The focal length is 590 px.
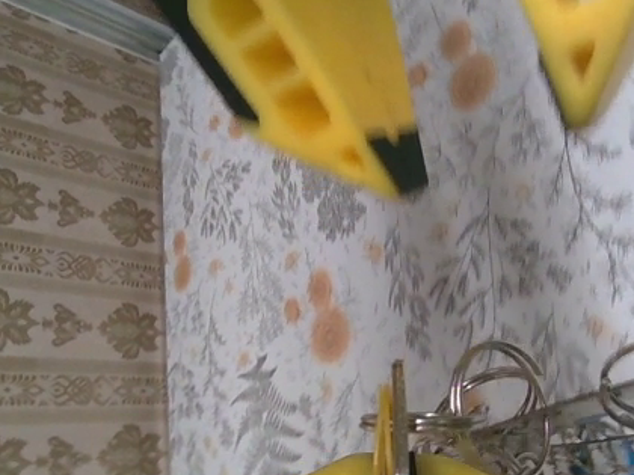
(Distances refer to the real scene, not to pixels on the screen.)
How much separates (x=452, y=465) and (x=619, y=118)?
0.975 feet

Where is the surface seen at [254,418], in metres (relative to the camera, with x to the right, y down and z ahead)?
(-0.056, 0.162, 0.528)

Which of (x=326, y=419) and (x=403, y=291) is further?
(x=326, y=419)

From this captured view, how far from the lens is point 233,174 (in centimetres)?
63.7

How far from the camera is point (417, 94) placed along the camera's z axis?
44.8 cm

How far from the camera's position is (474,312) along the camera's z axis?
36.8 cm

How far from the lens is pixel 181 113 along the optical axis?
764mm

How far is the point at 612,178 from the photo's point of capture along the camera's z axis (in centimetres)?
31.4

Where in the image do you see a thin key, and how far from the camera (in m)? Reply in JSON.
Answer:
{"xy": [393, 471], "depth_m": 0.074}

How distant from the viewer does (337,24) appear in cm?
12.8

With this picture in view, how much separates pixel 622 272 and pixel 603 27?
24.5 centimetres

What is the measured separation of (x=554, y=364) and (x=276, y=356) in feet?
0.87

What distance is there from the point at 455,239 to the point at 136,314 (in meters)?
0.46

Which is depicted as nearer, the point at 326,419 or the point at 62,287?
the point at 326,419

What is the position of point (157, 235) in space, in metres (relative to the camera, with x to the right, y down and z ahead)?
(-0.202, -0.001, 0.783)

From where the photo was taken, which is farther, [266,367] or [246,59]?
[266,367]

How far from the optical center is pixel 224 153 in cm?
66.0

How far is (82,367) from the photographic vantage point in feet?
2.15
